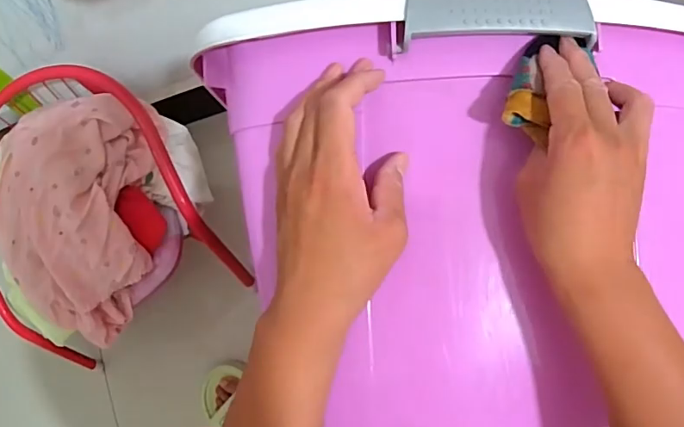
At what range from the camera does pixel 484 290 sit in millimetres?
321

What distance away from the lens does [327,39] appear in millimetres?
332

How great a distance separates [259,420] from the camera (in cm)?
27.5

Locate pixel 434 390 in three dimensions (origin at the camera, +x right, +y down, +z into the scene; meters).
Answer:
(0.058, 0.114, 0.325)

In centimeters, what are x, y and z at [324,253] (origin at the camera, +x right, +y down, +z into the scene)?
(-0.9, 2.1, 27.6)

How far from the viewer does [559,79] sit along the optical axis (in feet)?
0.909

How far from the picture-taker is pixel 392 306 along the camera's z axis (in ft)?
1.084

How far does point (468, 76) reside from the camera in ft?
1.066

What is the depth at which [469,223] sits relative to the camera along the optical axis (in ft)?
1.058

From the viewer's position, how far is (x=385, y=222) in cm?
28.6

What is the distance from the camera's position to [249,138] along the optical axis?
1.153 feet

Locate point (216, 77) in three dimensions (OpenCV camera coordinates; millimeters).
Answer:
(-87, -92, 345)

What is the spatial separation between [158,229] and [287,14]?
1.474 ft
